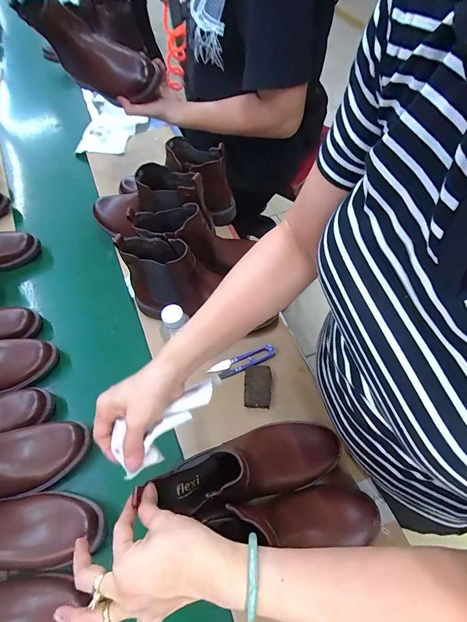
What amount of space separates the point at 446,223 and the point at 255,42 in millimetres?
580

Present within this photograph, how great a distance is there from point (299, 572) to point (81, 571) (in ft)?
0.630

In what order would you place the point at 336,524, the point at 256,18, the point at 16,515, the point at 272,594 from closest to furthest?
the point at 272,594
the point at 336,524
the point at 16,515
the point at 256,18

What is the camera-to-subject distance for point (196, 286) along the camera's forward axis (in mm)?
568

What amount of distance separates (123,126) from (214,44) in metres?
0.386

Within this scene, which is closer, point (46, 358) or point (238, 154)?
point (46, 358)

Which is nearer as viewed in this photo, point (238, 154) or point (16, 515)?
point (16, 515)

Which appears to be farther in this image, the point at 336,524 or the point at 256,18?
the point at 256,18

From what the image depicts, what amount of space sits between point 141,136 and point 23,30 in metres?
0.506

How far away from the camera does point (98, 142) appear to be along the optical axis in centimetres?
91.6

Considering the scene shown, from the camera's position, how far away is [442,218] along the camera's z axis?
0.638 feet

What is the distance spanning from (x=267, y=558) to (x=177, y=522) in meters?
0.083

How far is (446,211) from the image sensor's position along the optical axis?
19.2 cm

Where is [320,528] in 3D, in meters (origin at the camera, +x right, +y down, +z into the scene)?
(0.107, 0.270, 0.424)

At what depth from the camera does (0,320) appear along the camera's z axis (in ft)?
2.143

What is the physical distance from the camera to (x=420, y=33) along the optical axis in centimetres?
20.2

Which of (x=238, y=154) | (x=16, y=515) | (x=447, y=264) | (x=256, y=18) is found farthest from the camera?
(x=238, y=154)

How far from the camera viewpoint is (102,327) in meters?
0.727

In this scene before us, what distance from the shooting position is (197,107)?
67.6 centimetres

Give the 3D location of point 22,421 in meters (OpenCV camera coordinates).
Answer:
(-0.347, 0.182, 0.564)

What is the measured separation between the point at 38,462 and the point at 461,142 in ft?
2.089

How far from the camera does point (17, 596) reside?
0.423 meters

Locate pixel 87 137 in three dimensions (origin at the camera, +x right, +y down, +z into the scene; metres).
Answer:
(-0.398, -0.476, 0.938)
